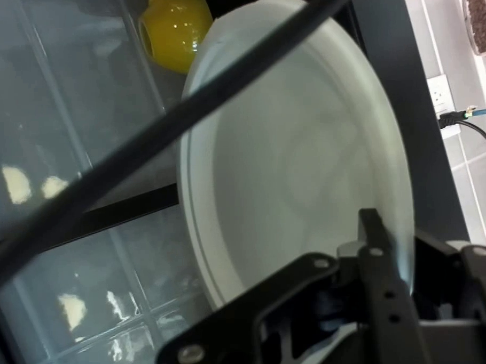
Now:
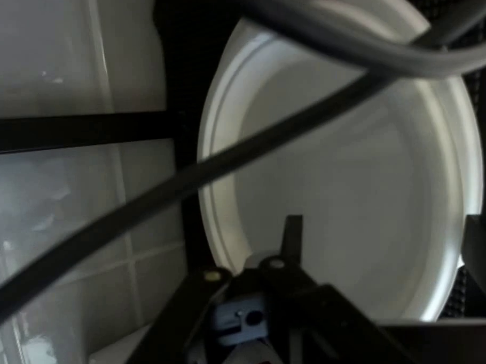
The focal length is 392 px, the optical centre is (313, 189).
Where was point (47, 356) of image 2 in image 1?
hidden
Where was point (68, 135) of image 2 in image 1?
[164, 199]
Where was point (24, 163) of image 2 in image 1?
[143, 224]
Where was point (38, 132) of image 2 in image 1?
[146, 202]
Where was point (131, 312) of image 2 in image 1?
hidden
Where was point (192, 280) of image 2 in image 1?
on the gripper
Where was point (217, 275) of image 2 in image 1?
on the gripper
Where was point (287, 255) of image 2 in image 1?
on the gripper
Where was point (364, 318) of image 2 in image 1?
on the gripper
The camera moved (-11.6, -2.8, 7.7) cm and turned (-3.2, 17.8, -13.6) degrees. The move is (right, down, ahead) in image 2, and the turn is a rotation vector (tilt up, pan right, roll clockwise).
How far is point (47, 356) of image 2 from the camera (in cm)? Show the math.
Match in image 1: hidden, so can't triangulate
Estimated depth ~ 37.1 cm
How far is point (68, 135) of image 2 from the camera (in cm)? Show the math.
Match in image 1: (164, 199)
Lens distortion: small
Corrected for the turn = (164, 199) rotated by (3.2, -17.8, 13.6) degrees = (6, 118)
Shift in x = 6 - 68 = -62 px
Pixels from centre = 6 - 313 = -307 px
Depth = (focal length * move right - pixels from centre * move ahead) / shift = (392 * (-11.6) - (-307) * 7.7) / (-62) = (-4547.2 - (-2363.9)) / (-62) = -2183.3 / (-62) = 35.2 cm
